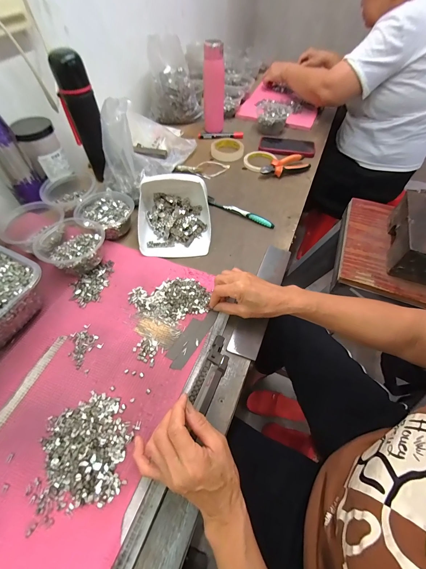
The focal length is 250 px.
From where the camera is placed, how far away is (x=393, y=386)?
2.064 ft

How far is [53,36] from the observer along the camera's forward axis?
55.3 centimetres

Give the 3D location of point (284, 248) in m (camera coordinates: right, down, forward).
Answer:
(0.155, -0.078, 0.539)

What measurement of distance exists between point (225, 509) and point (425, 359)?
33.4 cm

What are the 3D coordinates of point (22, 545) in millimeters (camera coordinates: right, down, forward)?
(-206, 282, 270)

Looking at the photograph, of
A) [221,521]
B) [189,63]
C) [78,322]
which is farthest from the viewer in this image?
[189,63]

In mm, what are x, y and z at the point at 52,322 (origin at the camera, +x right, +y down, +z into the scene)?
(-271, 65, 421)

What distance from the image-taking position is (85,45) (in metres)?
0.640

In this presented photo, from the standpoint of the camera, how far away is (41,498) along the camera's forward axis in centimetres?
29.2

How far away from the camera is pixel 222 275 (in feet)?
1.364

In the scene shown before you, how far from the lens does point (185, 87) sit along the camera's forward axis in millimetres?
776

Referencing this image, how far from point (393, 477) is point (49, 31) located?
0.969 meters

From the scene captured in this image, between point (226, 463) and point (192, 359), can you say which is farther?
point (192, 359)

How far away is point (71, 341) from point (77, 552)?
0.823 feet

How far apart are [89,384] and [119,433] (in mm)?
84

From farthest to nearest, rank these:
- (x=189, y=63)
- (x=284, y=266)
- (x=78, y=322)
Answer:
(x=189, y=63) → (x=284, y=266) → (x=78, y=322)

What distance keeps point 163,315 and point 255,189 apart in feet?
1.390

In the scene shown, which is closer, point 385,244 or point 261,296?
point 261,296

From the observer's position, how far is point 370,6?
0.822 m

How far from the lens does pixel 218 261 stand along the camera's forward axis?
521 mm

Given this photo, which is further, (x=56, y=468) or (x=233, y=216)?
(x=233, y=216)

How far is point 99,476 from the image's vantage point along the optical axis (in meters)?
0.302

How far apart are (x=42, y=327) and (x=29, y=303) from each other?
0.044m
